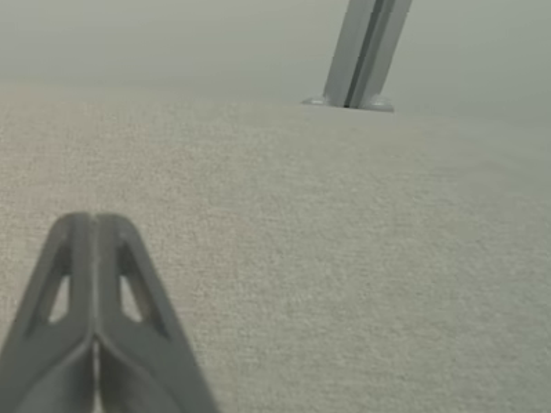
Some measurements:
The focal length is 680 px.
- Given 18 centimetres, is the surface at (330, 247) nearer the camera than that? (yes/no)
- No.
- Which is nearer in depth, the surface at (211, 29) or the surface at (406, 322)?
- The surface at (406, 322).
- which is nearer, the surface at (488, 260) or the surface at (75, 11)
- The surface at (488, 260).
- From this vantage point, how far off is the surface at (448, 311)? Write numbers in words.
- Thirty-one centimetres.
- What's the camera's distance to the surface at (365, 268)? Write numbers in words.
- Thirty-two centimetres.
